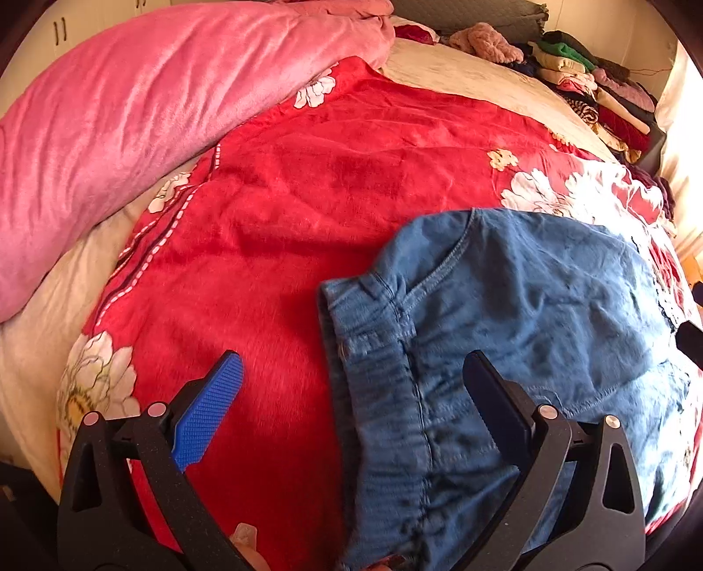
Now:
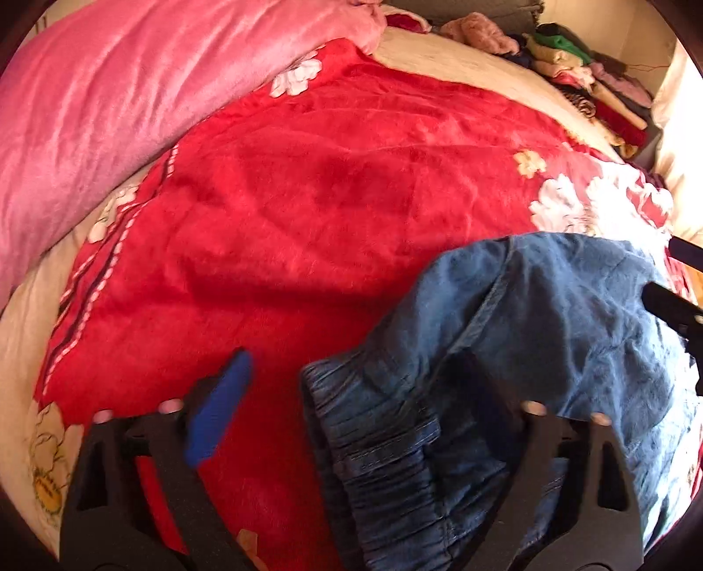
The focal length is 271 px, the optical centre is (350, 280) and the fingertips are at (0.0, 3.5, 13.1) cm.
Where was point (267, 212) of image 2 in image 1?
[297, 193]
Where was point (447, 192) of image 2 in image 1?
[427, 180]
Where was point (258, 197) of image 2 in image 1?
[289, 182]
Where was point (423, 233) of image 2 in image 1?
[408, 207]
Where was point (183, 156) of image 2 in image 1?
[225, 152]
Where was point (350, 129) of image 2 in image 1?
[358, 136]
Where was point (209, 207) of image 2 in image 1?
[255, 187]
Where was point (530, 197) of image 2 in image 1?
[501, 186]
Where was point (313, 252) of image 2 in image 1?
[330, 218]
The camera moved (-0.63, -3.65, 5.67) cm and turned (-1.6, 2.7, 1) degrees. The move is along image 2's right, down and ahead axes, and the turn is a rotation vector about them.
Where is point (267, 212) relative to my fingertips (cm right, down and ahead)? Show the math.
Same point in image 1: (297, 193)
Lens distortion: too large to triangulate
Estimated depth ≈ 14.7 cm
Right of the camera ≈ -4.7 cm
Down from the camera ≈ -3.9 cm
From the fingertips = (right, down, depth) − fingertips = (-4.7, -3.9, 14.7) − (0.0, 3.5, 13.1) = (-4.7, -7.4, 1.6) cm
Would closing now pinch that exact spot? no
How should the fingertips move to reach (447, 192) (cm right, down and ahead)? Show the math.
Same point in image 1: (427, 180)
Lens distortion: small
With the camera's turn undone = (427, 180) rotated by (1.6, -2.7, -1) degrees = (412, 171)
Disparity in x = 412 − 447 = -35 px
Pixels from centre = 412 − 350 = 62 px
Depth = (focal length × move right − pixels from centre × move ahead) ÷ disparity = (271 × (-0.63) − 62 × 5.67) ÷ (-35) = (-170.73 − 351.54) ÷ (-35) = -522.27 ÷ (-35) = 14.9 cm
Right of the camera ≈ 5.8 cm
Down from the camera ≈ -5.3 cm
From the fingertips = (right, down, depth) − fingertips = (5.8, -5.3, 14.9) − (0.0, 3.5, 13.1) = (5.8, -8.8, 1.8) cm
Would closing now pinch that exact spot? no
